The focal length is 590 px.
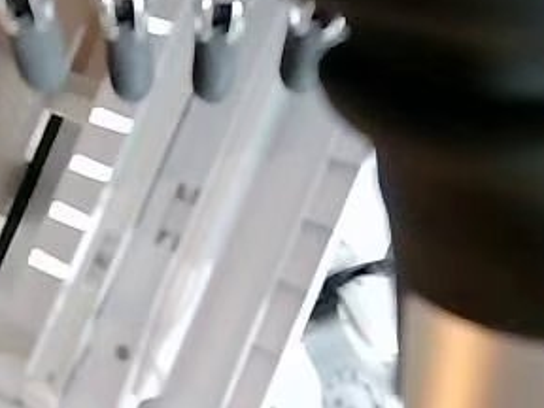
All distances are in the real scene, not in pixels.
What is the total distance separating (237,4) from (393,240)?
0.114 metres

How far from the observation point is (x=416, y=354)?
0.271 ft

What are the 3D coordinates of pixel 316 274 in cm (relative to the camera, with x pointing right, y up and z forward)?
(1.8, -3.1, 26.1)

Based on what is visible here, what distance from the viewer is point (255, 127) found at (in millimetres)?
294

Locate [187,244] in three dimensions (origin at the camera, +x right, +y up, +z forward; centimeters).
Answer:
(-4.1, -1.9, 27.9)

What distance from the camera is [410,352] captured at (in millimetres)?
85

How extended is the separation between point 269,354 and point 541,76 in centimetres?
21.2

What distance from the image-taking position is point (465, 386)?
0.258ft

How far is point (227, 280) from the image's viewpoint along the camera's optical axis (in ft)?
0.897

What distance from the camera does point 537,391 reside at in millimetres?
75

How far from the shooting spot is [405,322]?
8.3cm

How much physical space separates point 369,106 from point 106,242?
246 millimetres

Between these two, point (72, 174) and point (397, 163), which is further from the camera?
point (72, 174)

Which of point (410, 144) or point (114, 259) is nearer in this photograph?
point (410, 144)

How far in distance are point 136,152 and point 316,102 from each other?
9.4cm

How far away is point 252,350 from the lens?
0.255 m

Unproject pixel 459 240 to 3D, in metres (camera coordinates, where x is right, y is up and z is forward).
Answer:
(0.020, -0.004, 0.066)

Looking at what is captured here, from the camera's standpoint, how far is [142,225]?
0.296 m

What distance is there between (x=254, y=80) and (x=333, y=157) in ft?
0.194

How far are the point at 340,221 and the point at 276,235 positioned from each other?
2.9cm
